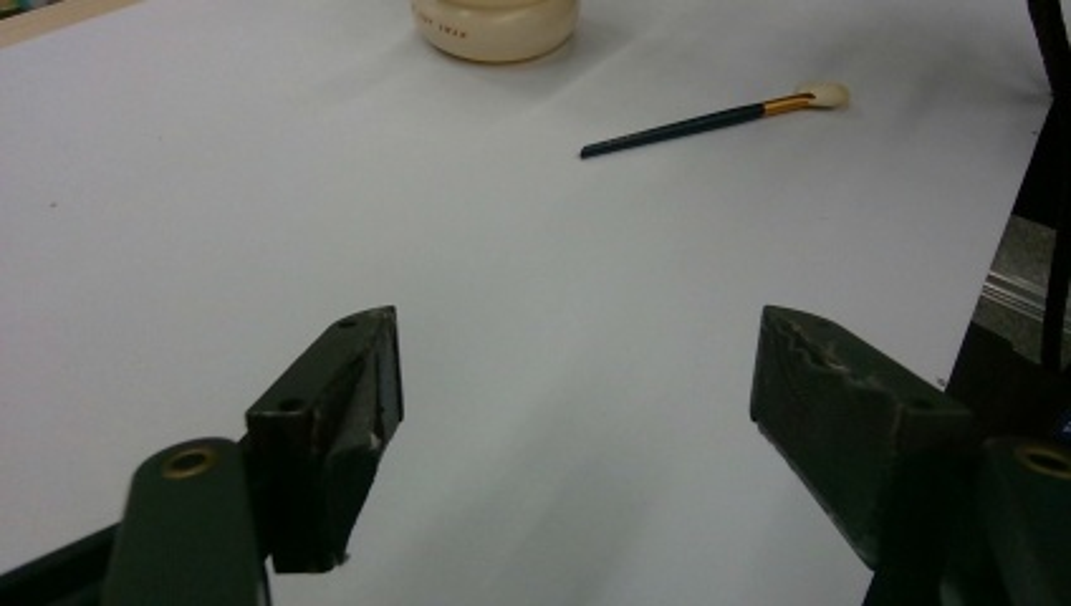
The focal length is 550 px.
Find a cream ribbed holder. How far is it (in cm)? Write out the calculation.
Pixel: (486, 31)
Endpoints: (420, 31), (572, 31)
Apparent span = 572 − 420 = 152 px
Physical span ≈ 8.9 cm
Depth = focal length × physical span / apparent span = 550 × 8.9 / 152 = 32.2 cm
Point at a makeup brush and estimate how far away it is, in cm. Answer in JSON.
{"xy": [819, 94], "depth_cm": 30.1}
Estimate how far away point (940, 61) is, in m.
0.350
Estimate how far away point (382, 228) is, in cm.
23.5
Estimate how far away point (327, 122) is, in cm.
28.1
